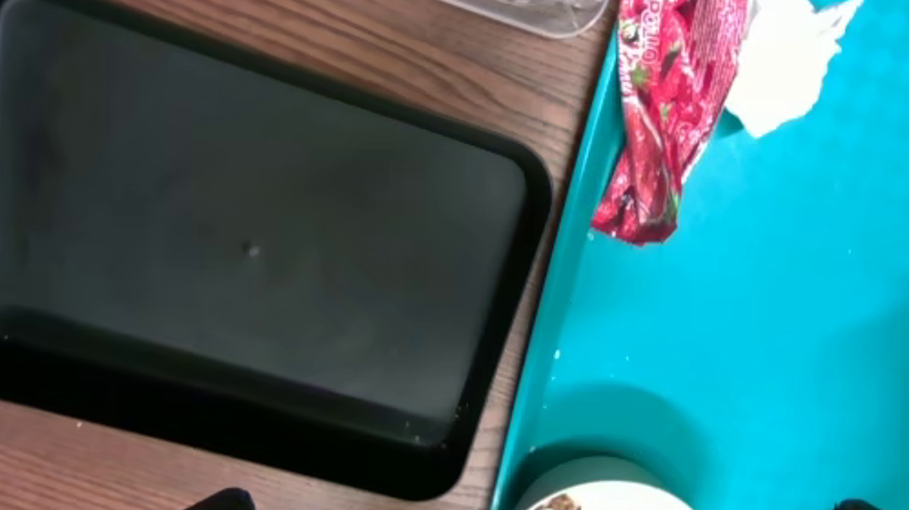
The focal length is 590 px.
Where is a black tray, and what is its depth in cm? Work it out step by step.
Location: (248, 235)
Edge pixels: (169, 440), (265, 58)
Apparent size = √((265 - 169)² + (440 - 58)²) = 394 px
True size ≈ 19.3 cm
Distance = focal length · true size / apparent size = 590 · 19.3 / 394 = 28.9 cm
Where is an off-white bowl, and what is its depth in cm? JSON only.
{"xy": [605, 481], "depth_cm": 30.8}
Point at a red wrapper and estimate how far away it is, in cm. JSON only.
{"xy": [682, 19], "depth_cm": 25.3}
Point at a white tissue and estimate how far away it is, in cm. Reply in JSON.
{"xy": [795, 31], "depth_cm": 25.1}
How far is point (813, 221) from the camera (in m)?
0.31
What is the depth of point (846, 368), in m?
0.34
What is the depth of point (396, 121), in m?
0.28
